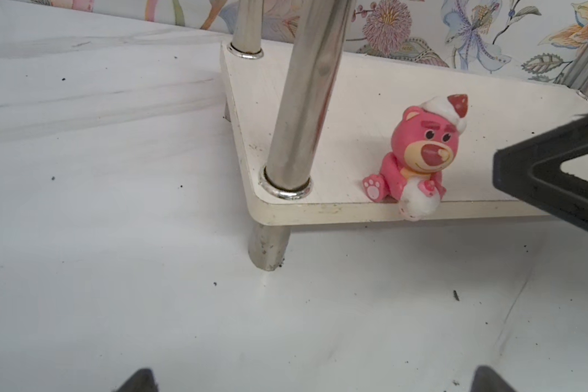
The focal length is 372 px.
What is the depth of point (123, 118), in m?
0.318
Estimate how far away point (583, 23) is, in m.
0.732
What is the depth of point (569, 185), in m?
0.149
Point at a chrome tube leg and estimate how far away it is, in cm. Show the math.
Pixel: (307, 28)
Opposite edges: (304, 19), (346, 29)
Size in pixels = √((346 − 304)² + (29 − 19)²) = 43 px
Real size ≈ 1.8 cm
Distance from the camera = focal length × real size ÷ size in pixels = 372 × 1.8 ÷ 43 = 15.6 cm
